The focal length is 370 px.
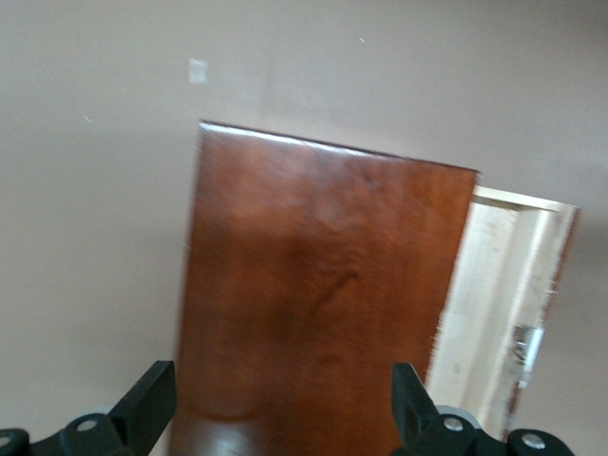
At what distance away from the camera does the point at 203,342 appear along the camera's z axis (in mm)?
353

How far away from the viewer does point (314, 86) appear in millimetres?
513

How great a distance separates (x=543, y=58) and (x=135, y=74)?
22.64 inches

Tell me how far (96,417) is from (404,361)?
0.317 metres

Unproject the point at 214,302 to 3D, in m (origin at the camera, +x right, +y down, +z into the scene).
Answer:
(-0.087, 0.066, 0.346)

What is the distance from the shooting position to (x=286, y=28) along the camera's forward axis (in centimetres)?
49.5

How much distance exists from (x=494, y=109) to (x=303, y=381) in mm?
462

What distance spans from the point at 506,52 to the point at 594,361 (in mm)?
533

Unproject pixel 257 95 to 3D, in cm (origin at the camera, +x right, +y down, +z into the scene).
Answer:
(-6.8, -19.0, 51.0)

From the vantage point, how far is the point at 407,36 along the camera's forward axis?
1.665 feet

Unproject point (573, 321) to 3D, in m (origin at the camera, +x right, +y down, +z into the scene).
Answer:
(0.446, 0.150, 0.611)

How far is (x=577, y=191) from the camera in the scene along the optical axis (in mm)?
567

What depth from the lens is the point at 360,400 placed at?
37.6cm

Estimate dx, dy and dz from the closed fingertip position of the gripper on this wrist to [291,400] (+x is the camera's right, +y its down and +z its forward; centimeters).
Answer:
(-0.6, 10.7, 20.6)

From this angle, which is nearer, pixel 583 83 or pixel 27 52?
pixel 27 52

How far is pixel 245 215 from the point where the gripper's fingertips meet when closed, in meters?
0.191

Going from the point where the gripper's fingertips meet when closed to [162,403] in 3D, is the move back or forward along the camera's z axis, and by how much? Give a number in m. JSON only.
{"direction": "back", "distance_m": 0.026}

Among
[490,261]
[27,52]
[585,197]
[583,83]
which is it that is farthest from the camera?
[585,197]

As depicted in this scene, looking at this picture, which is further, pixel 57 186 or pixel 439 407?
pixel 57 186

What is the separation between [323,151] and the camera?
328 millimetres

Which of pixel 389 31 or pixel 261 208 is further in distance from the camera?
pixel 389 31

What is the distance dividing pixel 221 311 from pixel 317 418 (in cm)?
15.1

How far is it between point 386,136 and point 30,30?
19.40 inches

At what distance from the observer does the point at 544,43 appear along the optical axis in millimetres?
521

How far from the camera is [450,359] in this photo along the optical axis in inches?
18.75

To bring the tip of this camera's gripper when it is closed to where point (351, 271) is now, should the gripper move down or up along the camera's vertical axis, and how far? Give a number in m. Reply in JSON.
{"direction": "up", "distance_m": 0.025}

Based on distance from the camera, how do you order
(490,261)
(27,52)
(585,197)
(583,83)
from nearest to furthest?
(490,261), (27,52), (583,83), (585,197)
